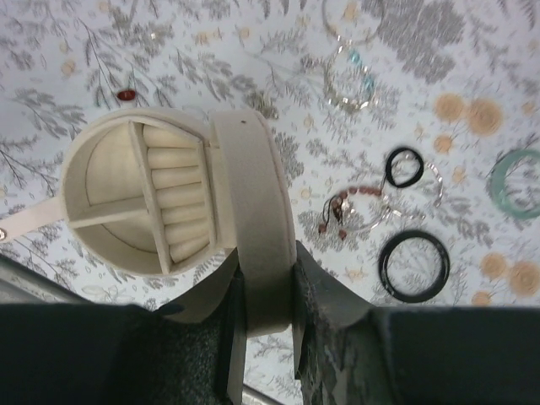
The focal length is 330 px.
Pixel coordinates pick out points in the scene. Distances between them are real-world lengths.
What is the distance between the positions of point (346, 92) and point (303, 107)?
4.7cm

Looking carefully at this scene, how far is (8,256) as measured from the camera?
31.0cm

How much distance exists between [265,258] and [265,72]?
266 mm

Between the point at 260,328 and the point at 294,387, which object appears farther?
the point at 294,387

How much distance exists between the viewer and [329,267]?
10.7cm

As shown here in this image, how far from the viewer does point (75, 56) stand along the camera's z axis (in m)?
0.311

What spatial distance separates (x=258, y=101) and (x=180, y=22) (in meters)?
0.107

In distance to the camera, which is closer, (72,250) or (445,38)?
(72,250)

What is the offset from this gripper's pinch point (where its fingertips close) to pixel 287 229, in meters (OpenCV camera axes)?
(0.005, -0.011, -0.040)

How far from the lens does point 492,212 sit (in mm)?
354

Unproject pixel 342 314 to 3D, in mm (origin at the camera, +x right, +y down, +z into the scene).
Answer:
(15, 23, 70)

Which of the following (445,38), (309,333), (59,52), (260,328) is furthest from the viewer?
(445,38)

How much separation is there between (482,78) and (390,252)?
0.212 m

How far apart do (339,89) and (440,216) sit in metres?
0.171

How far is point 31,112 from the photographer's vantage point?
30.9cm

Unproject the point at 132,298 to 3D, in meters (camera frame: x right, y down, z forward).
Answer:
(-0.138, 0.090, 0.322)

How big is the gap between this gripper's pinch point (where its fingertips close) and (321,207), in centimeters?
19.4

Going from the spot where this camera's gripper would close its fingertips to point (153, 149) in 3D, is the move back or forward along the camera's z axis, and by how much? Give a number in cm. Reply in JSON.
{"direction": "forward", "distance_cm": 2.9}

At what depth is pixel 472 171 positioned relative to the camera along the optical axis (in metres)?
0.350

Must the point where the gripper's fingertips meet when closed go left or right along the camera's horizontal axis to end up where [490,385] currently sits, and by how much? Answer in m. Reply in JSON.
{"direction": "right", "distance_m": 0.020}

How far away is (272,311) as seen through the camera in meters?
0.112

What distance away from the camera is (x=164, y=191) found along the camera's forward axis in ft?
0.602

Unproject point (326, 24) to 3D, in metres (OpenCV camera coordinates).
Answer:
(0.055, -0.184, 0.332)

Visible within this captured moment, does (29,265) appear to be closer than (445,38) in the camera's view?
Yes

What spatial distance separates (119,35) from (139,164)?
0.213 meters

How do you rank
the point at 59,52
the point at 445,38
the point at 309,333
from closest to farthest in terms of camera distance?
the point at 309,333
the point at 59,52
the point at 445,38

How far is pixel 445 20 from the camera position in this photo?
0.343 meters
